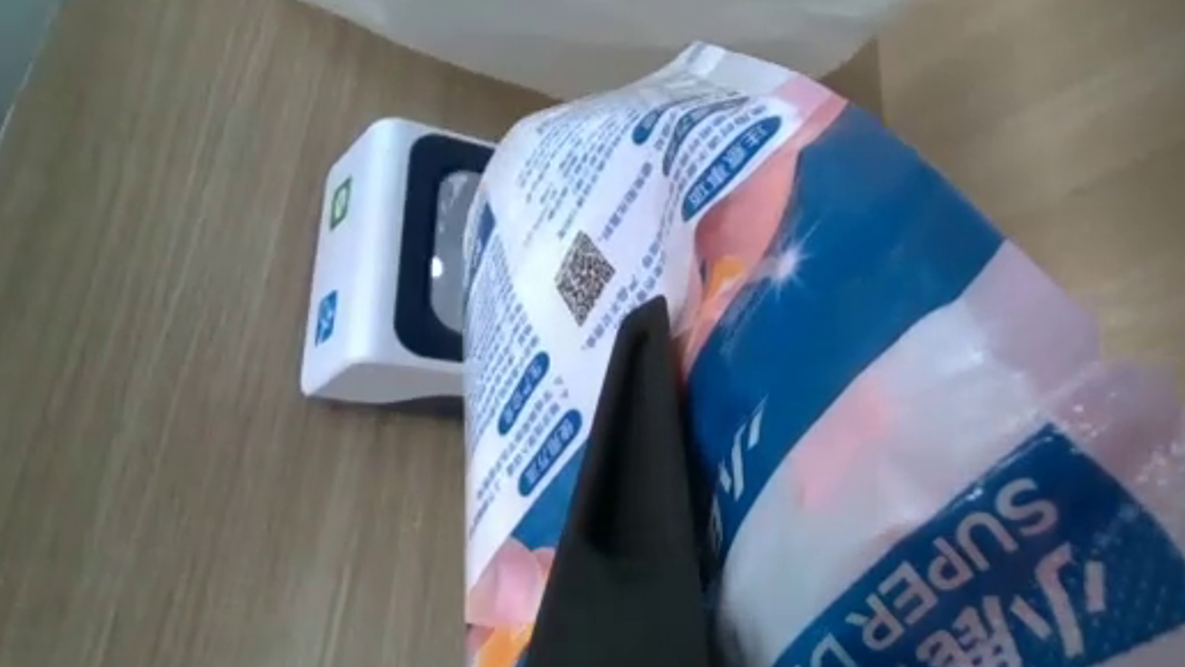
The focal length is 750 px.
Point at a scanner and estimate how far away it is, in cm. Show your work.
Location: (385, 272)
Opposite edges: (377, 403), (414, 123)
Size in pixels = sqrt((414 - 377)^2 + (403 - 123)^2) = 282 px
Physical size: about 9.7 cm
Distance from the camera = focal length * physical size / size in pixels = 750 * 9.7 / 282 = 25.8 cm
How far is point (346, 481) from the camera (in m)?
0.256
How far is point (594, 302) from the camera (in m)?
0.135
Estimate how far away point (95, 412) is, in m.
0.217
